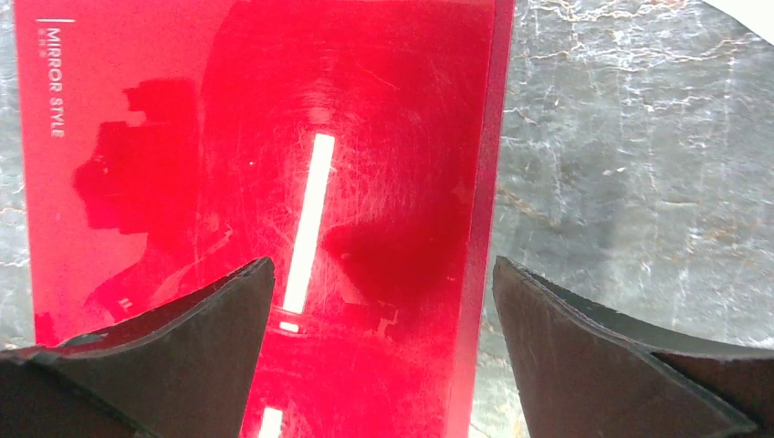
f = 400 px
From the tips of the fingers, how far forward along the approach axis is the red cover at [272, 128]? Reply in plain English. Something like 6.3 cm.
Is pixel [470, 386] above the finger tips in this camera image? No.
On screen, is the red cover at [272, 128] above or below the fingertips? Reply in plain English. The red cover at [272, 128] appears above the fingertips in the frame.
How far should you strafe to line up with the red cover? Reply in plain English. Roughly 5.0 cm to the left for the red cover.
